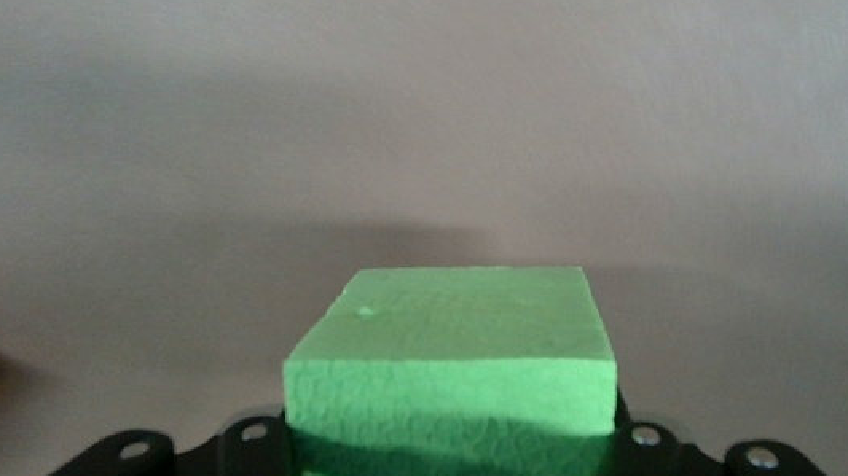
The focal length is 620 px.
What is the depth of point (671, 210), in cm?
23.7
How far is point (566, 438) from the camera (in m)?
0.114
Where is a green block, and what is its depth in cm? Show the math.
Location: (453, 390)
Endpoints: (286, 402), (614, 402)
Span in pixels = 614 - 286 = 328 px
Actual span: about 6.1 cm
Distance = focal length * actual span / span in pixels = 620 * 6.1 / 328 = 11.5 cm
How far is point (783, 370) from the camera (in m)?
0.246
